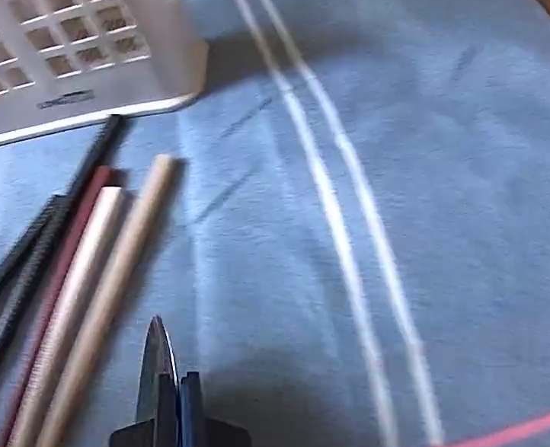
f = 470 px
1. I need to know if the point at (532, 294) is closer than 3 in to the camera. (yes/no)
No.
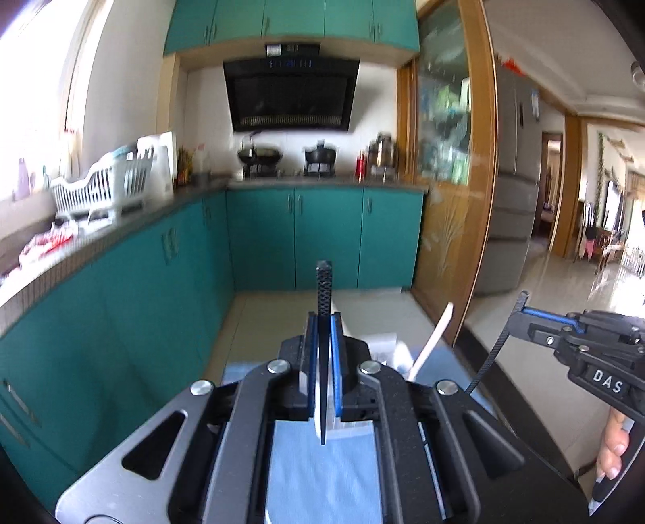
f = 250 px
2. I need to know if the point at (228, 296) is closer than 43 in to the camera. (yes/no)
No.
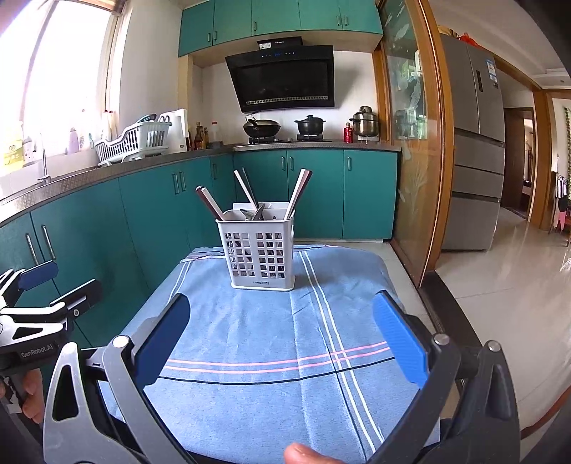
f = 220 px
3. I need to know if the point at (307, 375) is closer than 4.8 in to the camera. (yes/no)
No.
